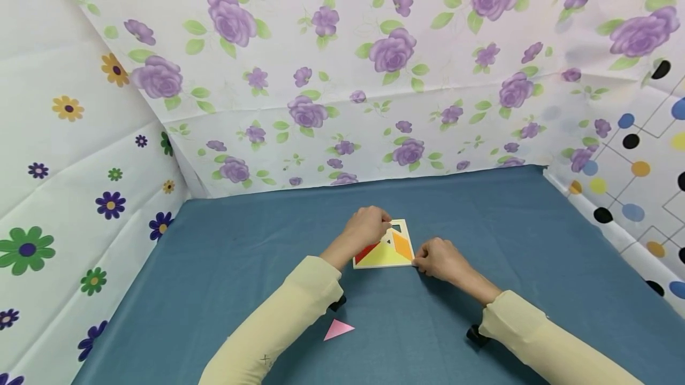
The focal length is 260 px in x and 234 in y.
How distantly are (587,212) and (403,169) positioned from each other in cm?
42.6

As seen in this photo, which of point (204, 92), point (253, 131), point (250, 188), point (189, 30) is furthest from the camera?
point (250, 188)

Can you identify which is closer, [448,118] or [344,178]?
[448,118]

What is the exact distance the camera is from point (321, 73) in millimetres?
521

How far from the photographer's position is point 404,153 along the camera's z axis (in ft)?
2.222

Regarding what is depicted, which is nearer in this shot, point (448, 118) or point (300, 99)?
point (300, 99)

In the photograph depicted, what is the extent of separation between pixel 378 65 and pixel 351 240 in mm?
379

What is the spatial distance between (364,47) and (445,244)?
432mm

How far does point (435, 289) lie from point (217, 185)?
598 mm

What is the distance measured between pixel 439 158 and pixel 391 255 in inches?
12.54

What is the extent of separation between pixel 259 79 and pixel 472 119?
48.0 cm

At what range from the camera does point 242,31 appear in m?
0.463

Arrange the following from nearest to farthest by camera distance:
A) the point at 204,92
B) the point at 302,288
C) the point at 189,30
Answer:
the point at 302,288
the point at 189,30
the point at 204,92

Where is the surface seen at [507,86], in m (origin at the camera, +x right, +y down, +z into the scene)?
(0.348, -0.252, 0.560)

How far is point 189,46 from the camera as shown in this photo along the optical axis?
1.553 feet

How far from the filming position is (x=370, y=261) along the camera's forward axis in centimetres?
54.7

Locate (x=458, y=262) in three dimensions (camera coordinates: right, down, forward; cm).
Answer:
(18.8, 12.7, 43.3)

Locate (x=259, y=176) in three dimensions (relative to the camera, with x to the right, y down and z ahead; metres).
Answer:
(-0.223, -0.049, 0.690)

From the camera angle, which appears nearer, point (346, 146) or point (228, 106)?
point (228, 106)

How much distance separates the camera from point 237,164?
665 millimetres

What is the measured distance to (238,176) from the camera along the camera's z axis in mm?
685

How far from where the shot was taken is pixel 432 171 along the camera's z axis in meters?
0.716

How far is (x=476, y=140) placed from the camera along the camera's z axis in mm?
656
